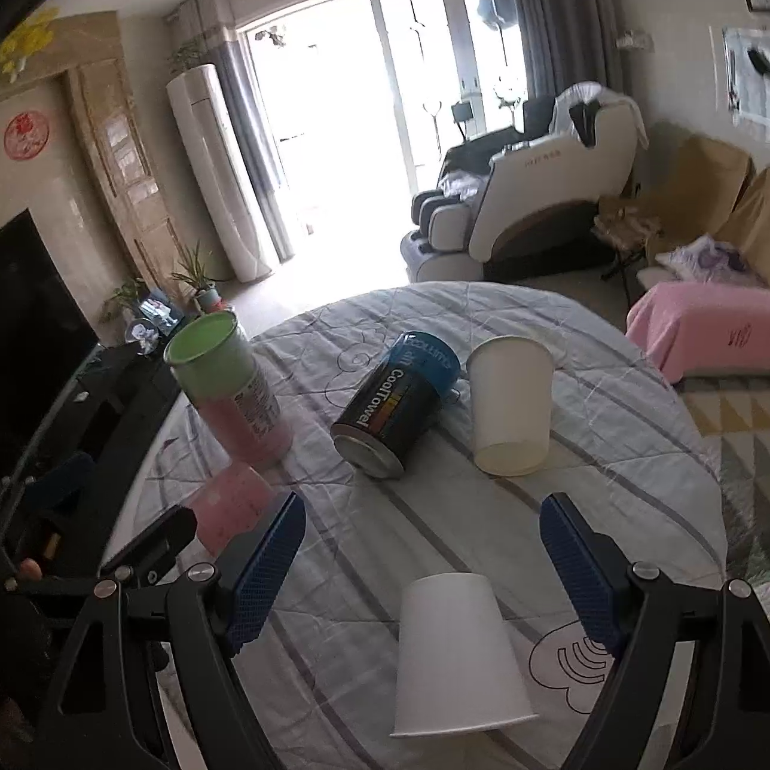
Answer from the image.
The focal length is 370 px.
1. What is the distance between the camera and the white paper cup located at (512, 369)?
(A) 136 millimetres
(B) 502 millimetres
(C) 261 millimetres
(D) 966 millimetres
C
2. What's the minimum gripper opening that fits around the white paper cup located at (512, 369)?
(A) 91 millimetres
(B) 36 millimetres
(C) 57 millimetres
C
3. Check the length of the white paper cup located at (512, 369).
(A) 199 millimetres
(B) 383 millimetres
(C) 739 millimetres
(D) 103 millimetres
D
4. From the camera, how far is the pink blanket?
(A) 392 millimetres
(B) 604 millimetres
B
